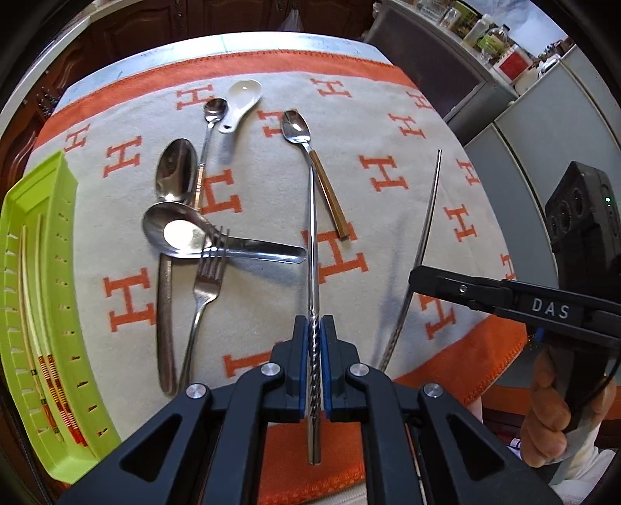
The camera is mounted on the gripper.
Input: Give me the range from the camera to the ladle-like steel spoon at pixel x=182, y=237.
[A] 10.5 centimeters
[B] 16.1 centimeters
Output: [B] 16.1 centimeters
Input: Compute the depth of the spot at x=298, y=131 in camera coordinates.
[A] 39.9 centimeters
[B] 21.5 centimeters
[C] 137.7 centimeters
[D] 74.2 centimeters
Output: [B] 21.5 centimeters
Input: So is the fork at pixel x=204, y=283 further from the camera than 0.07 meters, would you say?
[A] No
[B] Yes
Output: [B] Yes
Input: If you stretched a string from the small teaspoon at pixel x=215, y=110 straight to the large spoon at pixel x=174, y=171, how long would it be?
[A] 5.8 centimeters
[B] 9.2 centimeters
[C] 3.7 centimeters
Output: [B] 9.2 centimeters
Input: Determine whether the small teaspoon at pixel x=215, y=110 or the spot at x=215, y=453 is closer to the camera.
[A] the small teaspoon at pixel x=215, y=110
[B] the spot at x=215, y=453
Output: [B] the spot at x=215, y=453
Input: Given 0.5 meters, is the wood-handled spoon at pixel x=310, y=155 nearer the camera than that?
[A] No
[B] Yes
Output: [B] Yes
